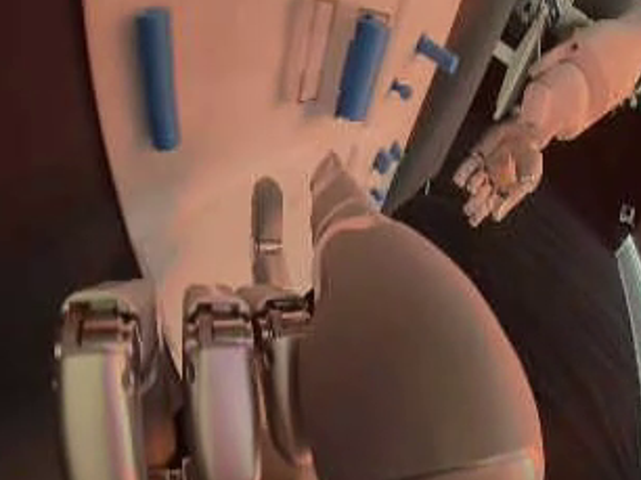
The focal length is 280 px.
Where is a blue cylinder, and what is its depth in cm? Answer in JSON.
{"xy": [153, 28], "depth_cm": 8.1}
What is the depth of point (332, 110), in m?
0.221
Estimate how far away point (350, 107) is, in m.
0.193
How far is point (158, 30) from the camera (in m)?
0.083
